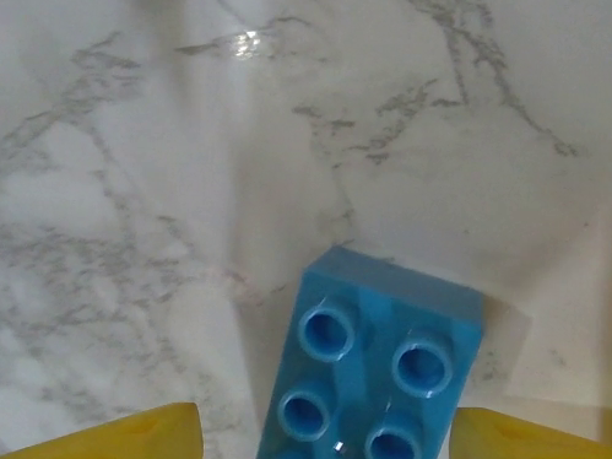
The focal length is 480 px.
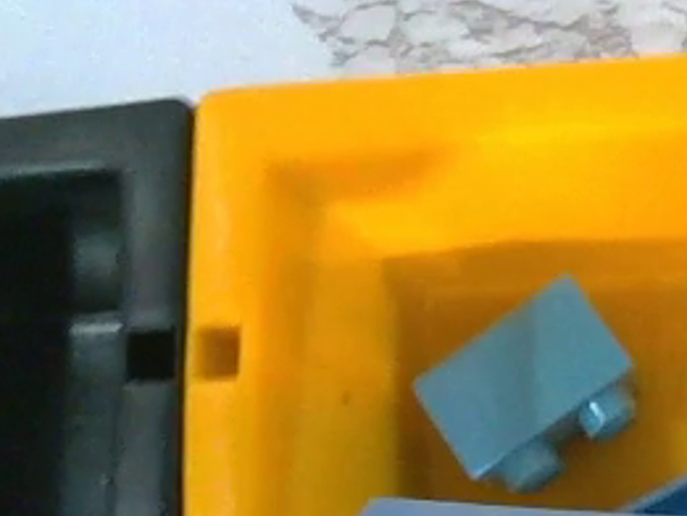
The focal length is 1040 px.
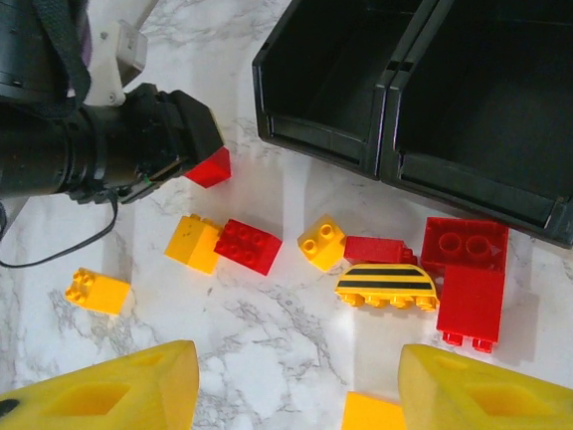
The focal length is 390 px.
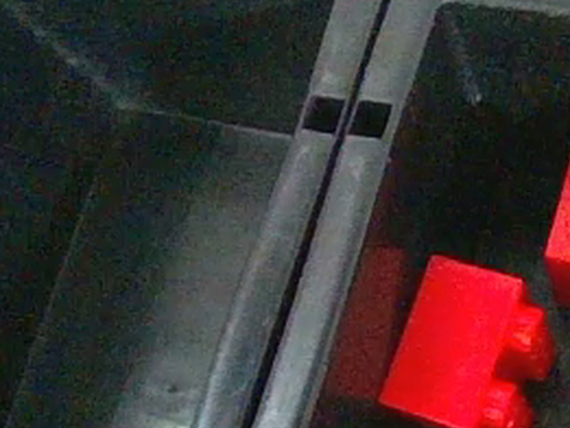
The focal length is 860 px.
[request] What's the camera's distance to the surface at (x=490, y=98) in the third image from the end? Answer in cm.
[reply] 12.9 cm
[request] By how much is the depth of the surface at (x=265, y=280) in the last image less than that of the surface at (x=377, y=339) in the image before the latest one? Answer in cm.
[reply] 10.8 cm
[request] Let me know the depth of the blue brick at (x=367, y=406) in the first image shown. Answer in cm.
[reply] 8.3 cm
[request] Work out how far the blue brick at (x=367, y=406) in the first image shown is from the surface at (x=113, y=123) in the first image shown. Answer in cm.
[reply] 8.3 cm
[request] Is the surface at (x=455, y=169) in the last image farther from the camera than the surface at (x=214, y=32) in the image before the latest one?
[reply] no
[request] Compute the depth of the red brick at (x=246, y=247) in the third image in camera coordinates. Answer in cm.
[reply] 31.5 cm
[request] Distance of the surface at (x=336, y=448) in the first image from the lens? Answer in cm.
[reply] 8.7 cm
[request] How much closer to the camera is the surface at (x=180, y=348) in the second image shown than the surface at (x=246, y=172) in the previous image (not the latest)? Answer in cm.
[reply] 23.9 cm
